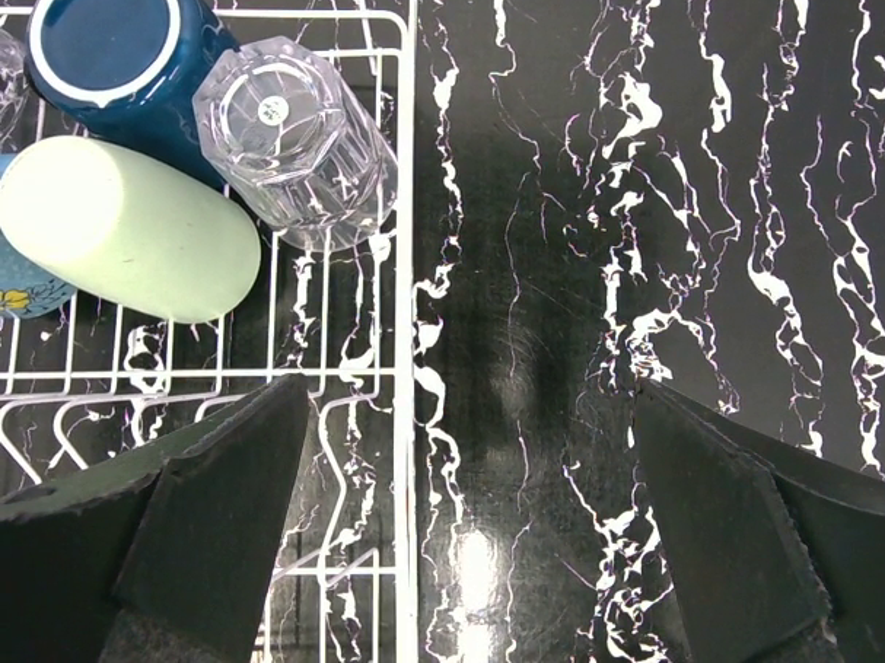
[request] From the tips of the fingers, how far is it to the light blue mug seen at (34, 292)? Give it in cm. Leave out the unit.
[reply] 27.7
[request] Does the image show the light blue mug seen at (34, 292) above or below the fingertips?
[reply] Above
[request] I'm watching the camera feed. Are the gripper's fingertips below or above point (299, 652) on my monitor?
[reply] Above
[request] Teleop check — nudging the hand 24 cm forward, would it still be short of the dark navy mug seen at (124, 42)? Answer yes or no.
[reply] No
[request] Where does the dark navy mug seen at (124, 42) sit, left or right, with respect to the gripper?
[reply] left
